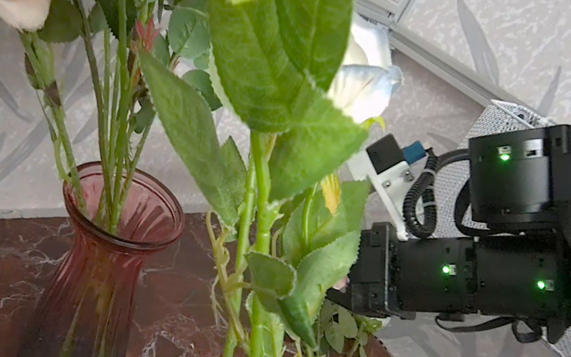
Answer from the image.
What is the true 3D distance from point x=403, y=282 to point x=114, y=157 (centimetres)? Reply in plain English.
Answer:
Between point x=403, y=282 and point x=114, y=157, the distance is 24.2cm.
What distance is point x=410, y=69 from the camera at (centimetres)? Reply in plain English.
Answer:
From the lens, point x=410, y=69 is about 83.6cm away.
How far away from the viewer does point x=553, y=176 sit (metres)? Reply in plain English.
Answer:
Point x=553, y=176 lies at roughly 0.324m from the camera.
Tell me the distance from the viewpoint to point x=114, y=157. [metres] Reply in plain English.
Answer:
The camera is separated from point x=114, y=157 by 0.340m.
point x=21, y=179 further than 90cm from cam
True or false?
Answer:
False
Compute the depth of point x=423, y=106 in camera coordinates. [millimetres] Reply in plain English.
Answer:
Seen from the camera, point x=423, y=106 lies at a depth of 820mm.
